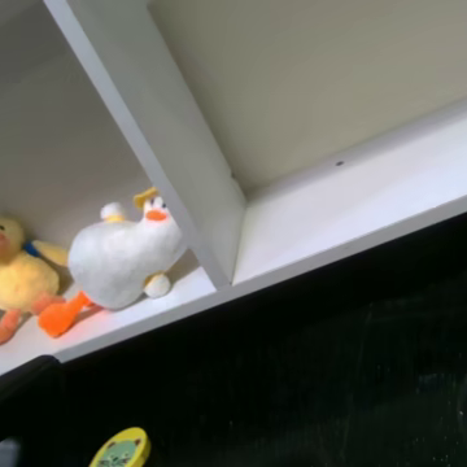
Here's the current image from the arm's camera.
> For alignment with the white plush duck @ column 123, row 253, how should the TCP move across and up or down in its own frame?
0.122 m left / 0.101 m down
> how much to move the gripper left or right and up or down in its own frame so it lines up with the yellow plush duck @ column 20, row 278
0.265 m left / 0.174 m down
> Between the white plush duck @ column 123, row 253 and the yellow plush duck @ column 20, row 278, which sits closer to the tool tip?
closer: the white plush duck
